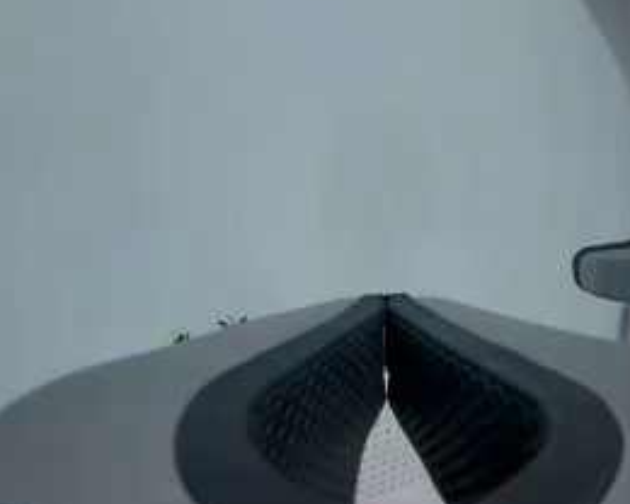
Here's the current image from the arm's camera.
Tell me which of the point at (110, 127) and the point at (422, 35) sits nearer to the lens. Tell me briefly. The point at (110, 127) is closest.
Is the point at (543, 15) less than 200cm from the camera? Yep
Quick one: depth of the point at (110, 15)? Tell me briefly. The camera is 47.5cm from the point at (110, 15).
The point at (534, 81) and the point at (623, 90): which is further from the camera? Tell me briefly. The more distant is the point at (623, 90).
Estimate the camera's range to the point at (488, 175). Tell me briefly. About 74.6cm.
